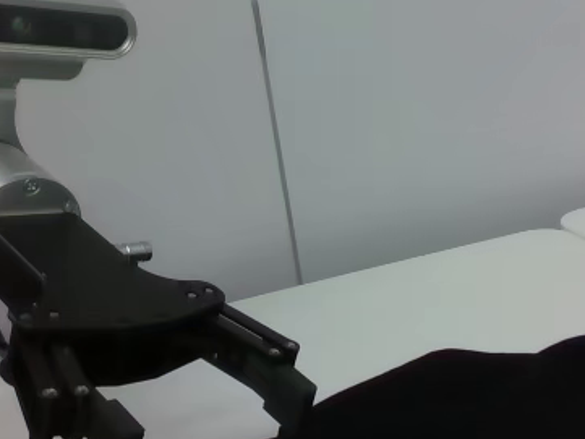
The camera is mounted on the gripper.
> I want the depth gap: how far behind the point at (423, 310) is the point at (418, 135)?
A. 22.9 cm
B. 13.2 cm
B.
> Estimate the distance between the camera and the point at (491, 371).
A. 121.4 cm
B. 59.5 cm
B.
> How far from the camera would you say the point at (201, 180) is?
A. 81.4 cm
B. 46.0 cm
A.
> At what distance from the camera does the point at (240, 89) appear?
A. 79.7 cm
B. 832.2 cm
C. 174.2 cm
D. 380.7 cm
A.
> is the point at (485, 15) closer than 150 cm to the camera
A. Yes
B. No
A.
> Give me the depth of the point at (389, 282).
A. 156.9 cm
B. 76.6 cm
B.
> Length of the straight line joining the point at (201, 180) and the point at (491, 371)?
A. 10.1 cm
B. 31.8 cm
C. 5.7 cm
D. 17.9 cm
B.
